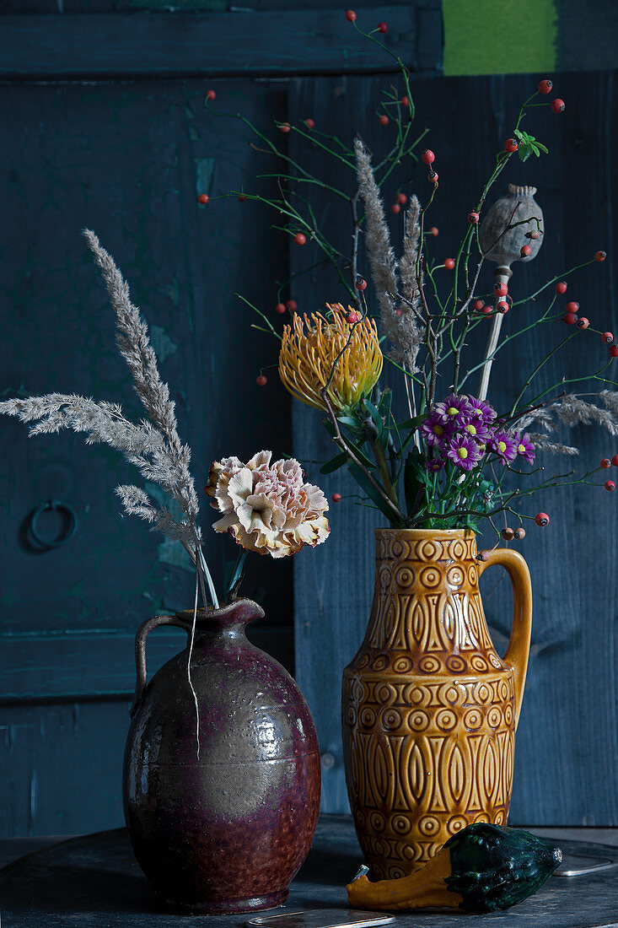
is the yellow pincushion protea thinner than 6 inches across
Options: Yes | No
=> Yes
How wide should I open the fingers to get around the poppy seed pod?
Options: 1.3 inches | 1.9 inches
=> 1.9 inches
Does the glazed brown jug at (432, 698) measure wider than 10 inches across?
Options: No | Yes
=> No
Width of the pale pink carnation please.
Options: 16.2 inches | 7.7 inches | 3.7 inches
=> 3.7 inches
